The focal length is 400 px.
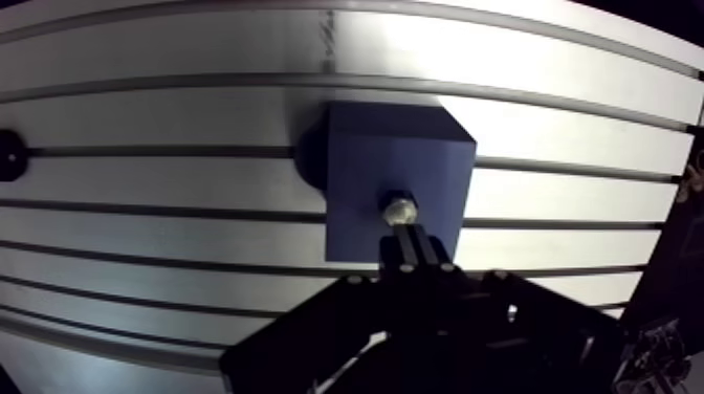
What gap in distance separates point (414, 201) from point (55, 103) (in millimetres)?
270

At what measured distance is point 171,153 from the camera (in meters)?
0.27

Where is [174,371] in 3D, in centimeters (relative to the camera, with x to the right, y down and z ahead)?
(-16.7, 17.5, 36.3)

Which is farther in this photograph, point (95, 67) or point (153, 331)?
point (153, 331)

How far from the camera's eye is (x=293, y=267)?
32.0 cm

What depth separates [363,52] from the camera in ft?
0.78

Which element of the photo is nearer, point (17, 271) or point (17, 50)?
point (17, 50)

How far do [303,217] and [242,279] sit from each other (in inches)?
3.05

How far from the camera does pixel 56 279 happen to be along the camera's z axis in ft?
1.07

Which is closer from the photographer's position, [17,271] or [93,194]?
[93,194]

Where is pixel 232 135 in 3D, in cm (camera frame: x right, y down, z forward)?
(-7.0, -4.4, 26.1)

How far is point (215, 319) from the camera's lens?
342mm

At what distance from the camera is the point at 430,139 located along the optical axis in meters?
0.19

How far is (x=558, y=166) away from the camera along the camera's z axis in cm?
27.6

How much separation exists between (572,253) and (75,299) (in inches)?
18.81

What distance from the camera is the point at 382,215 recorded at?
20.5 cm

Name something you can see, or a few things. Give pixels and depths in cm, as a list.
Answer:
- blue block [367, 178]: 19.9 cm

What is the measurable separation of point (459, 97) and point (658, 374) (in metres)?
2.34
